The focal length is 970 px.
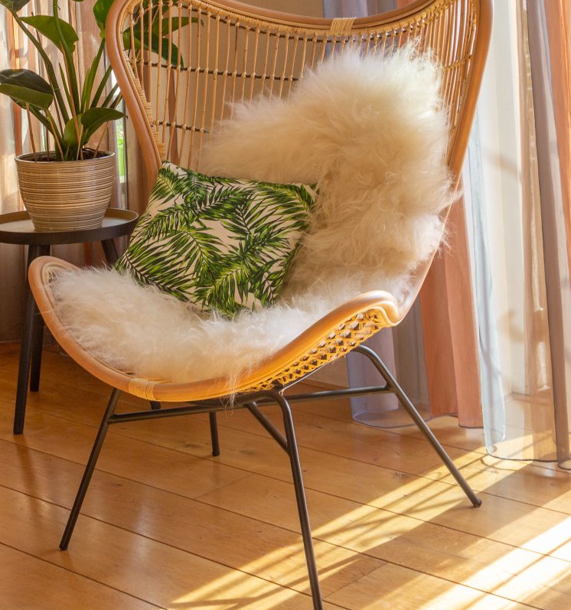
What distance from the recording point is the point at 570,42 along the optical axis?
1.87m

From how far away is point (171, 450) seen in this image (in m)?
2.22

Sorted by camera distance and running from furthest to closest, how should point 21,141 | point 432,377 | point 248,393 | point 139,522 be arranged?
point 21,141 > point 432,377 > point 139,522 > point 248,393

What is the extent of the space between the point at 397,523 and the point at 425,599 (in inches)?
10.4

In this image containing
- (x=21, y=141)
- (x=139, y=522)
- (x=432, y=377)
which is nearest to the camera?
(x=139, y=522)

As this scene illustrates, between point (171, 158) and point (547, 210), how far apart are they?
95 centimetres

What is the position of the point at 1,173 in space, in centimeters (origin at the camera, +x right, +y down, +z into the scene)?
(-89, -41, 301)

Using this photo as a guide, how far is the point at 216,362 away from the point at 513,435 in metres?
0.87

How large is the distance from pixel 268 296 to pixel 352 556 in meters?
0.49

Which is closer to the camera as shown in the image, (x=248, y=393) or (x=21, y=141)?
(x=248, y=393)

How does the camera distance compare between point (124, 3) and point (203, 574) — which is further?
point (124, 3)

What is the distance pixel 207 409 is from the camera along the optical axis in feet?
5.34

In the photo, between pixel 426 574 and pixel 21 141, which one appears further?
pixel 21 141

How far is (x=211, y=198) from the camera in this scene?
1.90 metres

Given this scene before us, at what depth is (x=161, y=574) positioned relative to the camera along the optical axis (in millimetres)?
1681

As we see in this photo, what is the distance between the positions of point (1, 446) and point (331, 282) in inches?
37.5

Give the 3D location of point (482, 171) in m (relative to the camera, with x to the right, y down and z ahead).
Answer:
(0.42, -0.29, 2.10)

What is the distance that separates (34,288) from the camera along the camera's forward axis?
1693 millimetres

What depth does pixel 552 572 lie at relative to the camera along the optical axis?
165 centimetres

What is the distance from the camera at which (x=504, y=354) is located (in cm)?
212

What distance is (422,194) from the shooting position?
176cm

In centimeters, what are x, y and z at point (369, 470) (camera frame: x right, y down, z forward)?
(18, 35, 206)

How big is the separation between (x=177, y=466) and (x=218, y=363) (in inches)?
27.8
